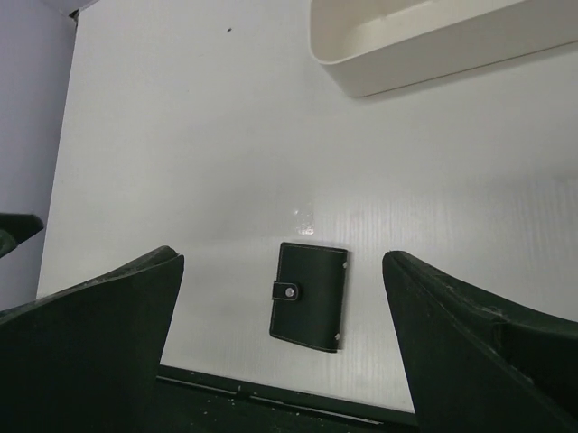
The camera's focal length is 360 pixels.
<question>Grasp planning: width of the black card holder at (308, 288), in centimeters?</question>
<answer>about 7.7 centimeters</answer>
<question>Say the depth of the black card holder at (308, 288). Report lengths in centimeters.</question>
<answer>about 37.4 centimeters</answer>
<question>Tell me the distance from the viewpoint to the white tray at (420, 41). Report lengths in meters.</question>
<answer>about 0.304 meters</answer>
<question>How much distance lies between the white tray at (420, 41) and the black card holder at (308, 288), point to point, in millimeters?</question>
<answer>about 256 millimeters</answer>
